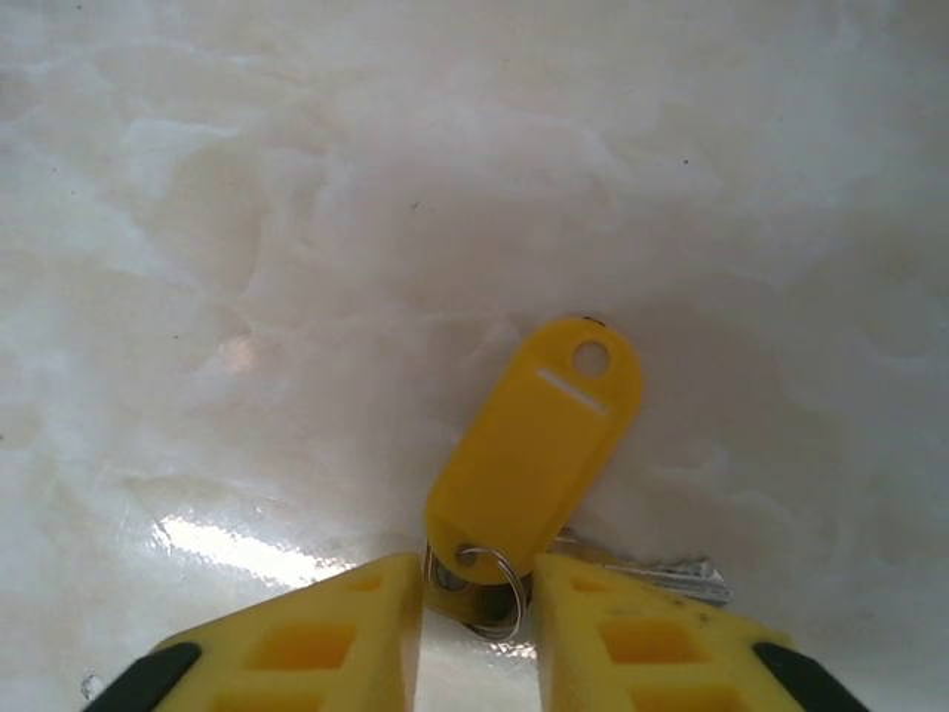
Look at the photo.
Question: Which of the keys at (541, 438) or the metal shank would a wiper moving downward from the image's top border reach sooner?
Answer: the keys

Question: A curtain is lowered over the photo from its top edge. Which of the metal shank or the keys at (541, 438) gets covered first?
Answer: the keys

Question: To blur out the metal shank for privacy, which half of the image should I blur, right or left?
Answer: right

